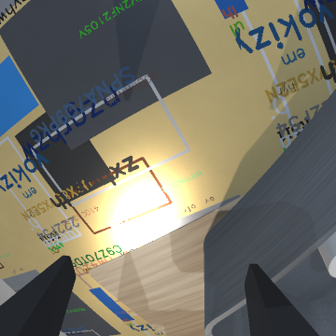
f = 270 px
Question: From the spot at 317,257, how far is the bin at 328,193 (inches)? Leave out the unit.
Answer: 4.9

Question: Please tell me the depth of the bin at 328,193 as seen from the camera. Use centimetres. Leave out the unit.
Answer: 11.1

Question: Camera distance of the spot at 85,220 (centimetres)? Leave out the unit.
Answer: 20.9

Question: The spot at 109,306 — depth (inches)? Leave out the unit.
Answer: 10.3

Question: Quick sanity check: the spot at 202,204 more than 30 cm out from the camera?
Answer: no

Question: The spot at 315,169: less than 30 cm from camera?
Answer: yes

